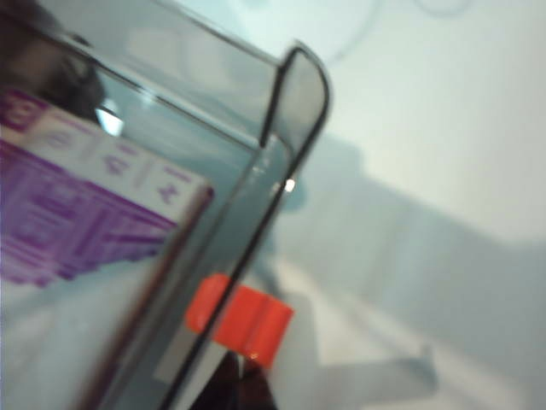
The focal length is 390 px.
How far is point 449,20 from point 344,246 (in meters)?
0.173

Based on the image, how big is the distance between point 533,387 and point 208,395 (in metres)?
0.176

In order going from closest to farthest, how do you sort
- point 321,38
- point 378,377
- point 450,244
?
point 378,377 < point 450,244 < point 321,38

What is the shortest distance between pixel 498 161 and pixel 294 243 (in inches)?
5.14

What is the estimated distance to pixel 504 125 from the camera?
23.2 cm

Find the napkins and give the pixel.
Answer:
[78, 214]

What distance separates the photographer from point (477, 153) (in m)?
0.222

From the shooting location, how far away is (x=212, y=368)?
163 millimetres

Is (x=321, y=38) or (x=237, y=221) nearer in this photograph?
(x=237, y=221)

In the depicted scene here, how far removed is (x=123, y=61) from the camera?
20.1 centimetres

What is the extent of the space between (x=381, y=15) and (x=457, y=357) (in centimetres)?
20.1

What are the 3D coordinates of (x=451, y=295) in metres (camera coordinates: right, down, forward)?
(0.084, 0.044, 0.191)

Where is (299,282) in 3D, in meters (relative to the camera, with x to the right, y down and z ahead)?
(0.009, 0.036, 0.181)

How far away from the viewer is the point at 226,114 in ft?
0.667

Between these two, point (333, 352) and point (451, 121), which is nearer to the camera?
point (333, 352)

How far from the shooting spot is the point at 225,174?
192 mm

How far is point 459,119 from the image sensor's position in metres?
0.228

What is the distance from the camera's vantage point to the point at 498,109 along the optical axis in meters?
0.236
